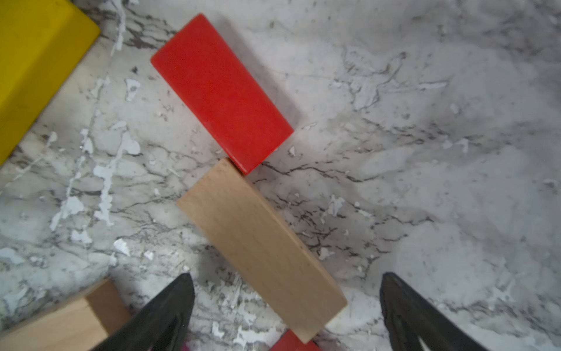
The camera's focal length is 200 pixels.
fingers closest to the tan bar at (261, 243) or the red bar at (221, 91) = The tan bar
